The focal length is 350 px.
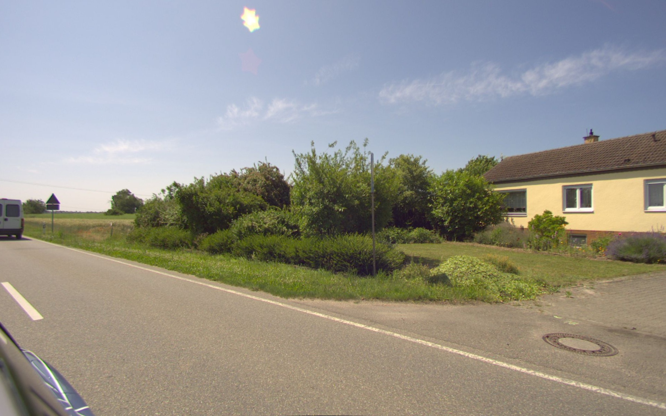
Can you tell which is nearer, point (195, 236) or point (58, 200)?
point (195, 236)

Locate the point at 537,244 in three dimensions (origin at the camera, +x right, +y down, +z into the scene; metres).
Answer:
(10.05, 1.74, 16.58)

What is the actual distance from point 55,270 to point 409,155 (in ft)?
64.3

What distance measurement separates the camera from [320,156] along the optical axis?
1015 cm

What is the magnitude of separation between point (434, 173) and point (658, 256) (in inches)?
544

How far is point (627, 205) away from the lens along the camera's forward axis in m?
15.7

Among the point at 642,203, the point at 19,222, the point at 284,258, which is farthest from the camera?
the point at 19,222

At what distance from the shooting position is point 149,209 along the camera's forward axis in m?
19.0

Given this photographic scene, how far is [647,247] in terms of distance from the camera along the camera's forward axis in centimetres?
1101

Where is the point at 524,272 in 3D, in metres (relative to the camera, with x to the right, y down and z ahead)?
(4.42, 1.43, 7.79)

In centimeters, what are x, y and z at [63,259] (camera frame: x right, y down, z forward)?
(-922, 179, 1208)

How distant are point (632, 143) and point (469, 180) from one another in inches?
308

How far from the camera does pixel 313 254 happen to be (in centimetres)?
877

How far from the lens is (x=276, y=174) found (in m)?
18.1

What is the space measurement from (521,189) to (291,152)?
52.0ft

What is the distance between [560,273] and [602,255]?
5307mm

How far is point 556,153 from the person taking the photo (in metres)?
21.2

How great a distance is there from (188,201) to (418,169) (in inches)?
562

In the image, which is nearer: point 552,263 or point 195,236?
point 552,263

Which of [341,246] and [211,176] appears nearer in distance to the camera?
[341,246]

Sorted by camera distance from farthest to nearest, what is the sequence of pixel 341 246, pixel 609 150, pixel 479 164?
pixel 479 164 > pixel 609 150 > pixel 341 246

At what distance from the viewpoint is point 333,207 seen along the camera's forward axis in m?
9.30

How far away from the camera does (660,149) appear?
15.5m
